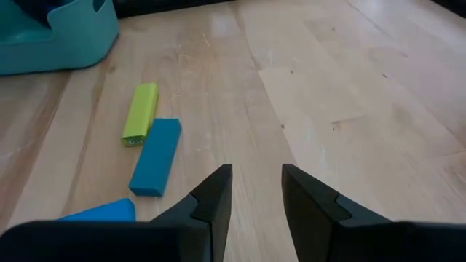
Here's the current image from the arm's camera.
If this photo were cut into a left photo and a right photo, which one, right or left, would the yellow-green bar mostly be missing from?
Right.
If the arm reached for the image centre instead of the yellow-green bar, which way would it be off from the yellow-green bar, left or right?
Right.
